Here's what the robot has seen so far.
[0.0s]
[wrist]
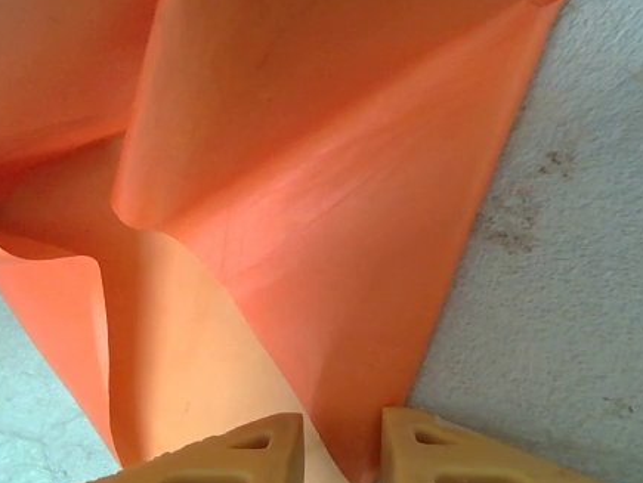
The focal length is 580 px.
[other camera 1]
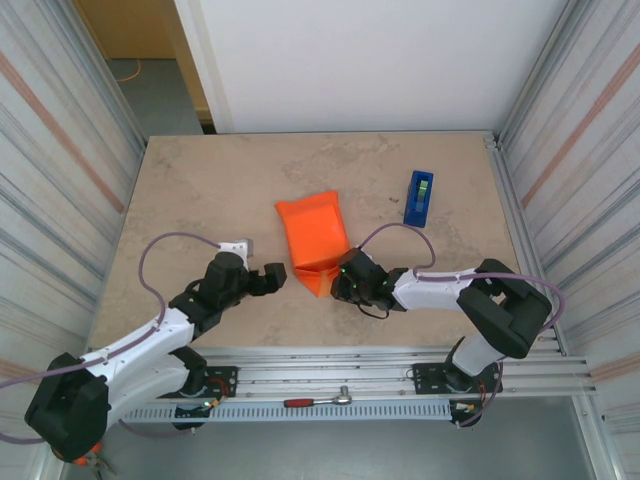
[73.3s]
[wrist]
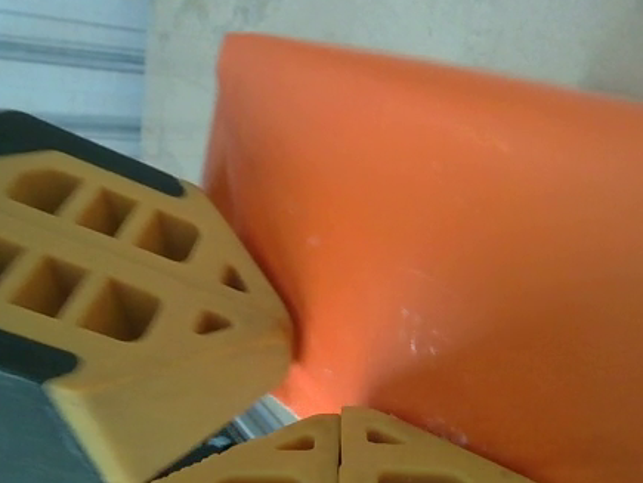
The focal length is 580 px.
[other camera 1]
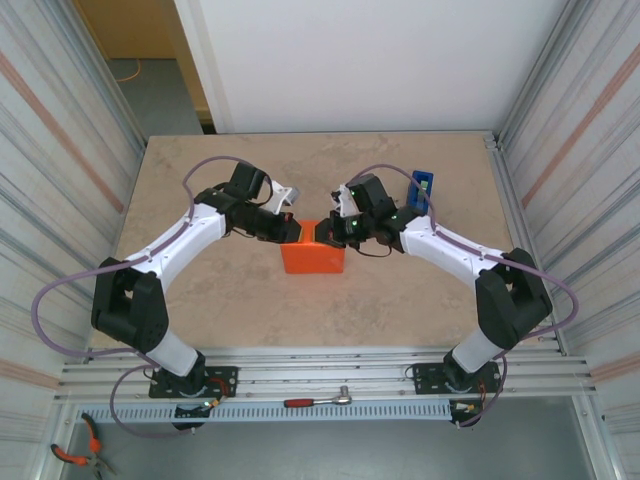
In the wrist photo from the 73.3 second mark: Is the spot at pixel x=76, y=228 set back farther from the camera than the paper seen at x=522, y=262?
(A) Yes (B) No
A

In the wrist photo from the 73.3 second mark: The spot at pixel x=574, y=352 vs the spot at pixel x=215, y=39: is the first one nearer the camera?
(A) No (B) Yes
B

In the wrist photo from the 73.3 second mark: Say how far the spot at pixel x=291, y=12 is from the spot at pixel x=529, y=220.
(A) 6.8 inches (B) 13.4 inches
B

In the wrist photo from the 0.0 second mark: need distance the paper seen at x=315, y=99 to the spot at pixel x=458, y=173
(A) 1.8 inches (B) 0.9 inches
B

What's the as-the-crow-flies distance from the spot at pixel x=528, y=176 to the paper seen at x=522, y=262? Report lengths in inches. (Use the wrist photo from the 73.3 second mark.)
0.4 inches.

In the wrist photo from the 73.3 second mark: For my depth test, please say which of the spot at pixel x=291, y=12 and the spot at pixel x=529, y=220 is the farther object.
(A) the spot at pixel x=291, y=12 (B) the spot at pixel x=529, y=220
A

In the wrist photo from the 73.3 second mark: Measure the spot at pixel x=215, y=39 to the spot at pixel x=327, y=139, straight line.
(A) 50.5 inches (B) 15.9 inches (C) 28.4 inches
B

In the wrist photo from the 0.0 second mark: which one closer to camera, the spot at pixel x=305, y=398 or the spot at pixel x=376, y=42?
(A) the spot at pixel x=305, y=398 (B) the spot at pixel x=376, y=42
B

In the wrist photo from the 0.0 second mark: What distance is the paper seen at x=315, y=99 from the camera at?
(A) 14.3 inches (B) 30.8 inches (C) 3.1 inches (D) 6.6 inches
C

